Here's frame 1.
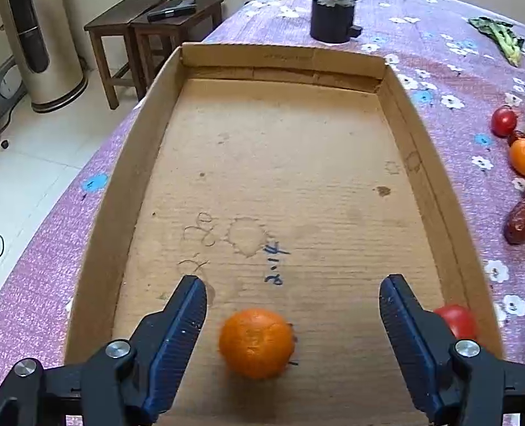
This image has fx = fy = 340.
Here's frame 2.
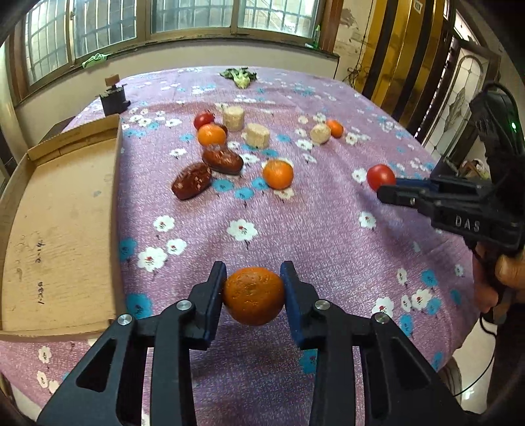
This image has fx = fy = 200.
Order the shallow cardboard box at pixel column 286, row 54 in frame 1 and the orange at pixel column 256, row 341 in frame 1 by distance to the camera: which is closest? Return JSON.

{"value": "orange"}

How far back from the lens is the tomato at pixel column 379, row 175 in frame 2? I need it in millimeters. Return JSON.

{"value_mm": 163}

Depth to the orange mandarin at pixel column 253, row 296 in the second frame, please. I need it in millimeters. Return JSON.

{"value_mm": 95}

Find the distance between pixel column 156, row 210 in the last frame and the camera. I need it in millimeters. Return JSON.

{"value_mm": 181}

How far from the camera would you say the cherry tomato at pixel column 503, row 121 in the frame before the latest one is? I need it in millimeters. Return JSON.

{"value_mm": 270}

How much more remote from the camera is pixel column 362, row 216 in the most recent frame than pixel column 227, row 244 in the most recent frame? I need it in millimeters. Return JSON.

{"value_mm": 36}

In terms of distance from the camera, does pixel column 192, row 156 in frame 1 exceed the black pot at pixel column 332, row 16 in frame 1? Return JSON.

{"value": false}

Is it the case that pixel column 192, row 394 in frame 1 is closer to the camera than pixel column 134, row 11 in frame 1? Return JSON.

{"value": true}

